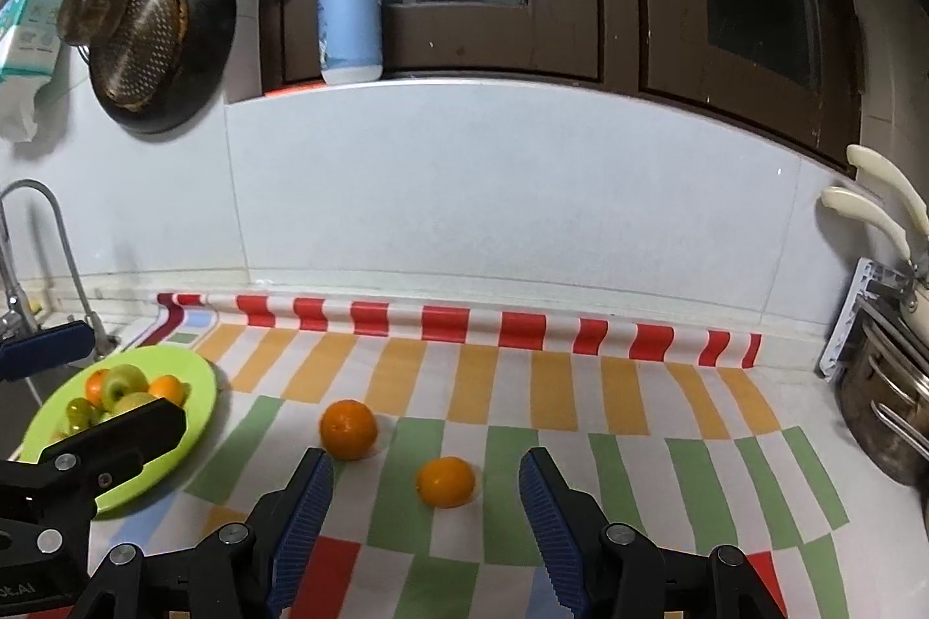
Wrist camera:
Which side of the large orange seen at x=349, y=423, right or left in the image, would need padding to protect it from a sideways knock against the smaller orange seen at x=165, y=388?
left
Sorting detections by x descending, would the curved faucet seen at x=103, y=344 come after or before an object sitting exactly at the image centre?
after
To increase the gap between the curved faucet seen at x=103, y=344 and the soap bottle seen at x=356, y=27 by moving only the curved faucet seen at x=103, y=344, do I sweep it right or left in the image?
left
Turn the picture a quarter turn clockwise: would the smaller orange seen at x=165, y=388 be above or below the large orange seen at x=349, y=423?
above
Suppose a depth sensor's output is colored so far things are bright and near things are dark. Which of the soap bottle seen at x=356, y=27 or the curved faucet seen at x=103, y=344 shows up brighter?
the curved faucet
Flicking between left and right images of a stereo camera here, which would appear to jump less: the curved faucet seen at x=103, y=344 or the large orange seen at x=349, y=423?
the curved faucet
